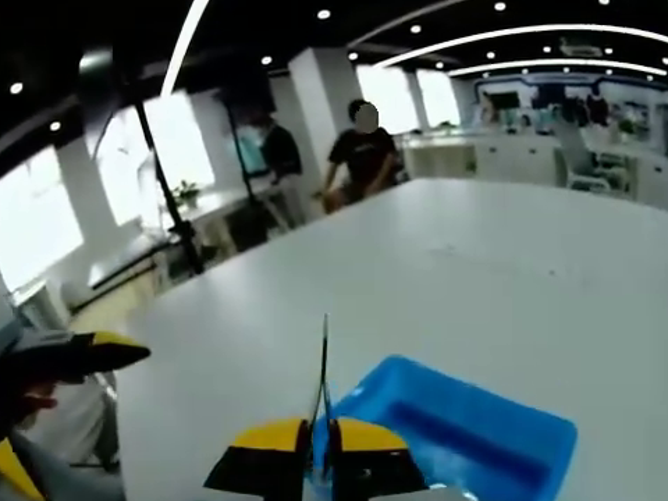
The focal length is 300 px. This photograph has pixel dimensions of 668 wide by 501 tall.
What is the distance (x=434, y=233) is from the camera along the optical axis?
0.604m

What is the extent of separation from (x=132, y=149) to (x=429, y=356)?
13.851 ft

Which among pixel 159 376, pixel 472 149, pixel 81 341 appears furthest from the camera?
pixel 472 149

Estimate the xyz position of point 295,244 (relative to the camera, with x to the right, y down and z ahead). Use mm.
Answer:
(-97, -16, 742)

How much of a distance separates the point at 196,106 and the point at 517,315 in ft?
14.296

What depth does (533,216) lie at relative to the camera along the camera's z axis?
0.574 m

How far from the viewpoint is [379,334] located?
1.137 feet

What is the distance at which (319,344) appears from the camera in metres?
0.355

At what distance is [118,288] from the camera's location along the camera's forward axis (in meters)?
3.323

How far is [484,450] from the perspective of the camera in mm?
168

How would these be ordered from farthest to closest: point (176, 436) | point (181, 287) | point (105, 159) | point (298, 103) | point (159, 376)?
point (298, 103) > point (105, 159) > point (181, 287) > point (159, 376) > point (176, 436)

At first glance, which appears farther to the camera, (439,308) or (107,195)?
(107,195)

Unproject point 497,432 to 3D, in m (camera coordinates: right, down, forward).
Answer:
(0.125, 0.131, 0.164)

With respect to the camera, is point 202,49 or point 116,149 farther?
point 116,149

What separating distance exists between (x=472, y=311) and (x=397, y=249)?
9.63 inches

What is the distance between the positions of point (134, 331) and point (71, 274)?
3.929 meters

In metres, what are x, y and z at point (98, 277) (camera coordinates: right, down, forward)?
(-0.608, 0.058, 0.580)

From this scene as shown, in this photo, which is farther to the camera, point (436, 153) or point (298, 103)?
point (298, 103)

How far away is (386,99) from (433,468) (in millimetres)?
5372

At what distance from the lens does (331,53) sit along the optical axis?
3.222 metres

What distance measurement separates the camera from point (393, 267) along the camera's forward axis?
0.501m

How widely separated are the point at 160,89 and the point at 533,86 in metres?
6.120

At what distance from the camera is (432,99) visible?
5.105 meters
